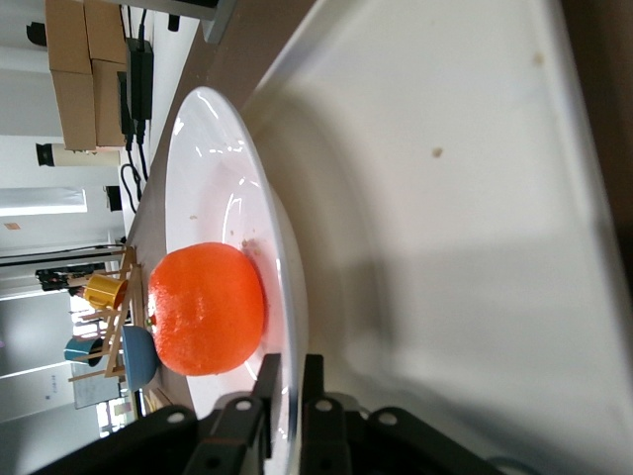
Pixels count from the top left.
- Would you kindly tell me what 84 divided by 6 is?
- It is 14
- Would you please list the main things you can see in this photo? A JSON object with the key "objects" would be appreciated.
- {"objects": ["orange-coloured round fruit", "white dish", "white tray-like surface", "black gripper", "yellow mug", "teal mug", "wooden rack", "blue bowl", "cardboard boxes", "black cables"]}
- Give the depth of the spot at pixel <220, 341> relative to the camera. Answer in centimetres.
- 19.9 centimetres
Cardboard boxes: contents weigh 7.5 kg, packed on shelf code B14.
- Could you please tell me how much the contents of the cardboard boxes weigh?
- The contents of the cardboard boxes weigh 7.5 kg.
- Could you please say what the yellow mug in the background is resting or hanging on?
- A wooden rack
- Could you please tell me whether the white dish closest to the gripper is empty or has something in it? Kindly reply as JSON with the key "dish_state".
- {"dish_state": "has something in it"}
